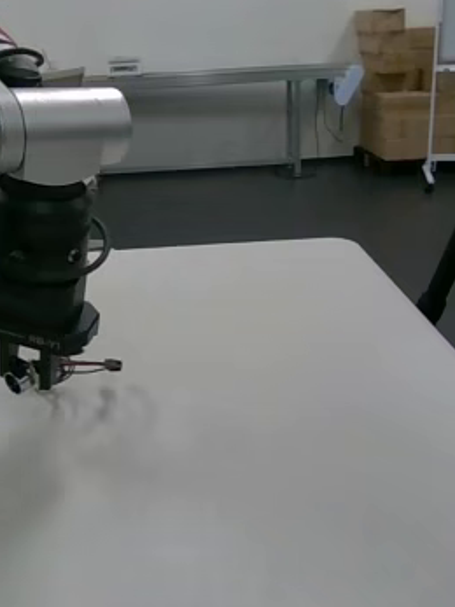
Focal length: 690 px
Between the point at (188, 380) and the point at (245, 513), the object deeper in the scene is the point at (188, 380).
As for the point at (265, 333) and the point at (398, 18), the farther away is the point at (398, 18).
From where the picture was taken, the point at (123, 469) is about 631 millimetres away.
From the lens, the point at (429, 83) is about 4682 millimetres away.
The depth of the point at (27, 459) is 650 millimetres.
